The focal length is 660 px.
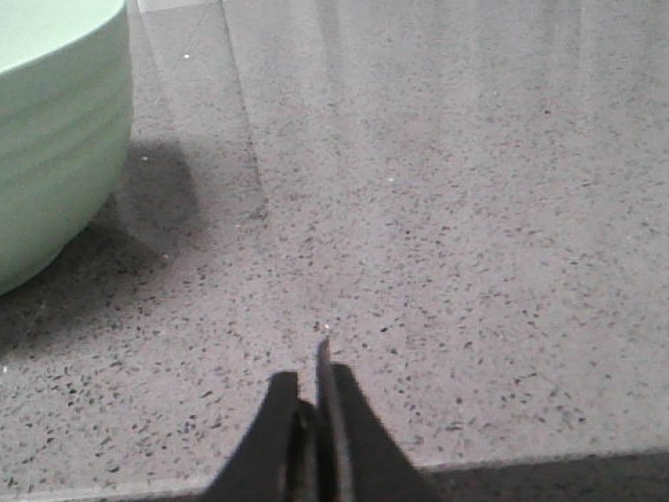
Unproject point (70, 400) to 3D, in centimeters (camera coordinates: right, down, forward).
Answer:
(-8.8, 5.0, 21.6)

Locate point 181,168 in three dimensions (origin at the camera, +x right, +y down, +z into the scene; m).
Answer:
(-0.085, -0.046, 0.362)

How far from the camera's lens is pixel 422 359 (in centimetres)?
21.5

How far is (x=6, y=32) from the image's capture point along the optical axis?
33.4 cm

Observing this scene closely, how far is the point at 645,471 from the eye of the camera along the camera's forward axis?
0.181 meters

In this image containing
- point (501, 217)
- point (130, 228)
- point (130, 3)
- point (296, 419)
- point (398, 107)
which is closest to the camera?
point (296, 419)

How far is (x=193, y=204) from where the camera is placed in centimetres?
32.3

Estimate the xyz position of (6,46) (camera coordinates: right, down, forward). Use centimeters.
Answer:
(-17.1, -10.7, 33.6)

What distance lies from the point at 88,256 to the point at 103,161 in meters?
0.058

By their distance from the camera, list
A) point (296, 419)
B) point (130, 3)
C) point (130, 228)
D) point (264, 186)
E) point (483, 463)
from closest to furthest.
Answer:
1. point (296, 419)
2. point (483, 463)
3. point (130, 228)
4. point (264, 186)
5. point (130, 3)

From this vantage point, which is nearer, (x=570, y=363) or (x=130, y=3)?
(x=570, y=363)

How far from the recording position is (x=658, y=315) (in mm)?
220

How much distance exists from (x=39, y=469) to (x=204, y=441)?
0.162 feet

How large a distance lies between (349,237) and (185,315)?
0.077 metres

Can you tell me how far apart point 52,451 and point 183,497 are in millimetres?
47

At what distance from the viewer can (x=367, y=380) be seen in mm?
210

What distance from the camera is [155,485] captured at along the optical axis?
185mm

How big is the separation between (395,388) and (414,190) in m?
0.125

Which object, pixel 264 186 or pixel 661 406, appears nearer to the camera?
pixel 661 406

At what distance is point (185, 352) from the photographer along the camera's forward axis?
230 mm

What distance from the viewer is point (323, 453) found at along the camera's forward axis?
0.312 feet

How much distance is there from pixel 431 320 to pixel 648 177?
0.131 meters
